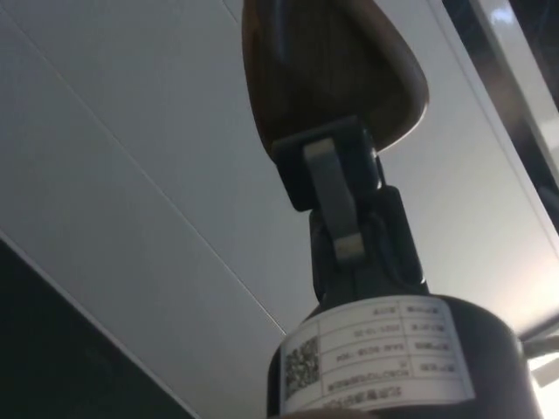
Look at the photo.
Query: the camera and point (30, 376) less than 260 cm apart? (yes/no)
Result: Yes.
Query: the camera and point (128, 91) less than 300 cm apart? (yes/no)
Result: Yes.
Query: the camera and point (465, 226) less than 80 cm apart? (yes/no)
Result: No.
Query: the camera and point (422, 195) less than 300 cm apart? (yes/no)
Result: Yes.
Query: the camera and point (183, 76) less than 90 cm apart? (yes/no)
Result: No.
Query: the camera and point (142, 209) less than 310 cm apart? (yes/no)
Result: Yes.
